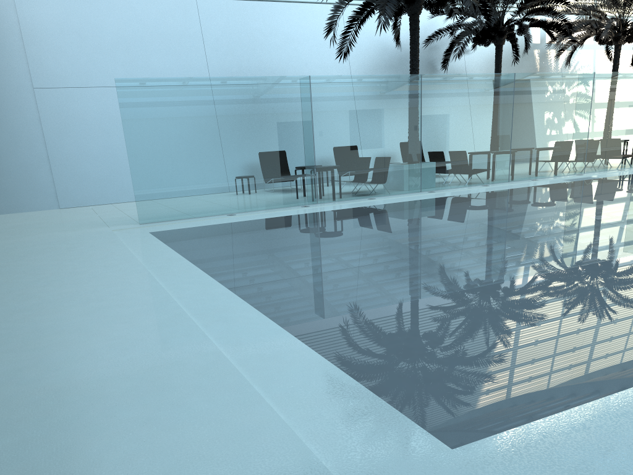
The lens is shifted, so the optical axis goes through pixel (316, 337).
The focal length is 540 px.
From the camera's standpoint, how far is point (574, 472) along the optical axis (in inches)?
86.5

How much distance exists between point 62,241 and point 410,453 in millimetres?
8527

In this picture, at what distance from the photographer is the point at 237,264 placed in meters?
6.67

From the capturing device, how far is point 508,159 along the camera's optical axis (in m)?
14.2

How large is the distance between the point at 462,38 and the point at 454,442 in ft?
59.9

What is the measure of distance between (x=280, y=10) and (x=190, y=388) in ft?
59.1

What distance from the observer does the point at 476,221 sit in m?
8.69

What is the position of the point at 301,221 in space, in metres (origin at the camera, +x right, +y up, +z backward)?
(-0.27, 2.18, -10.06)

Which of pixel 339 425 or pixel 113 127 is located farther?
pixel 113 127

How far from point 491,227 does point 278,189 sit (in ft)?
17.4

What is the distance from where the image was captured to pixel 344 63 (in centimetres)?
1853

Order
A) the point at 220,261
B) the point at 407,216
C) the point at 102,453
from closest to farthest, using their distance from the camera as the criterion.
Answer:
the point at 102,453
the point at 220,261
the point at 407,216

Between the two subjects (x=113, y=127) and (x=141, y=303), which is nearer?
(x=141, y=303)

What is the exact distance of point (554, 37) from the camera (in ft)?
61.1

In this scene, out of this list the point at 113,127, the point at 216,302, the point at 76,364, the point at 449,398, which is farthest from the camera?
the point at 113,127

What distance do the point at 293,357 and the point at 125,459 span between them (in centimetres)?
142

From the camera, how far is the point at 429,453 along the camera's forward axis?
7.96ft

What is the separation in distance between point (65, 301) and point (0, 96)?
500 inches

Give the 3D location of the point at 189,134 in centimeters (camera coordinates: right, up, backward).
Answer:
(-251, 402, -1066)

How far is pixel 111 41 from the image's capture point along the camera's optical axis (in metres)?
15.6

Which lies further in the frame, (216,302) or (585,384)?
(216,302)

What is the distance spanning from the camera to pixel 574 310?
4.20 metres

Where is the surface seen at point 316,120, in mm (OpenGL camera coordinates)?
(7, 4700, -11684)
